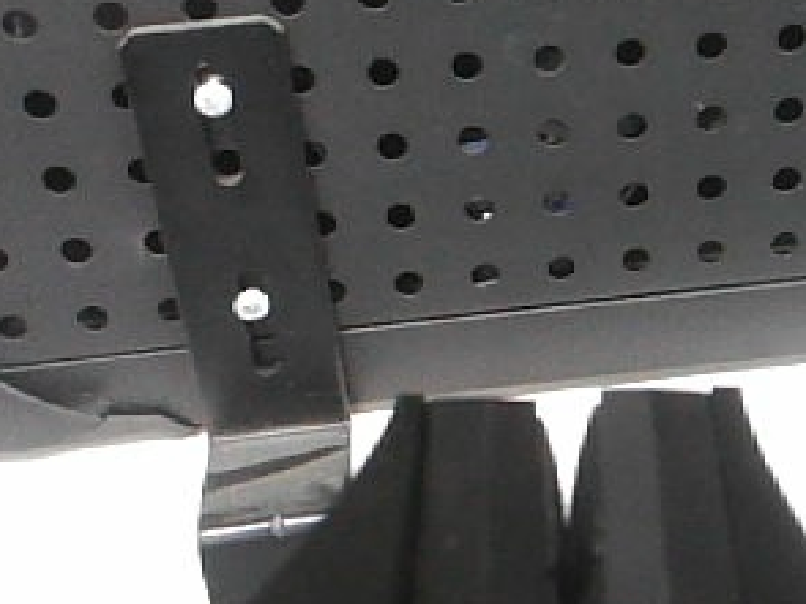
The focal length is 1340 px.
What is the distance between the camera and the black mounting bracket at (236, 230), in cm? approximately 26.4 cm
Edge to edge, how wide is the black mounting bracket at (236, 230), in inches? approximately 1.2 in
